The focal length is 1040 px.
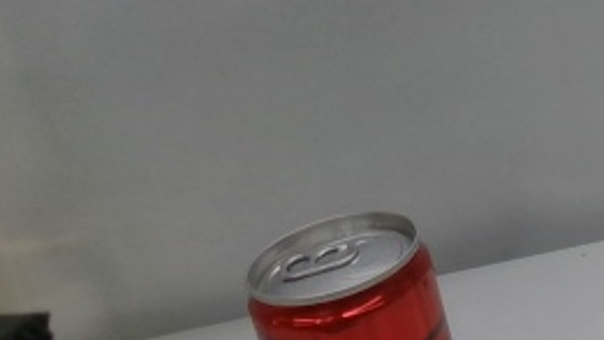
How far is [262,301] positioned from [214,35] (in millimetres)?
311

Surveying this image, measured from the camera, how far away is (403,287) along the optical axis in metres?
0.302

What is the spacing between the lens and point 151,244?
648 millimetres

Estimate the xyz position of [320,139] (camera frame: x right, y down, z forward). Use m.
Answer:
(0.011, -0.018, 0.616)

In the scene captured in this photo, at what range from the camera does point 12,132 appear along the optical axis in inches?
24.62

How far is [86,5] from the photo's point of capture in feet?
1.952

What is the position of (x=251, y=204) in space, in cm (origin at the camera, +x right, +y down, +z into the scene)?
(-3.0, 2.0, 63.4)

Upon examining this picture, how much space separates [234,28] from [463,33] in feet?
0.423

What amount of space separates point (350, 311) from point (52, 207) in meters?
0.381

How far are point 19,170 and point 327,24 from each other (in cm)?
19.8

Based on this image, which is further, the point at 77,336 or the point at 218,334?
the point at 77,336

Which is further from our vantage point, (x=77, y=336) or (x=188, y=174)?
(x=77, y=336)

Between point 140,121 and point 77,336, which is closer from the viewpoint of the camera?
point 140,121

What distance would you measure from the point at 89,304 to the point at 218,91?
159 mm

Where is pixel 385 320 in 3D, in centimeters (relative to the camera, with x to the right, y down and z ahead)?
(2.4, 4.3, 29.8)

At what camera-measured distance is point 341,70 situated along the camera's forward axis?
59.8cm

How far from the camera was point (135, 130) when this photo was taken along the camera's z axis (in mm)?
620

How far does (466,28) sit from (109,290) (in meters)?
0.268

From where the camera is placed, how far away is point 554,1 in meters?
0.574

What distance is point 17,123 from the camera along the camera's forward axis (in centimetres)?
62.3

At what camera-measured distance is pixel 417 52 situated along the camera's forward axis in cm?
59.1
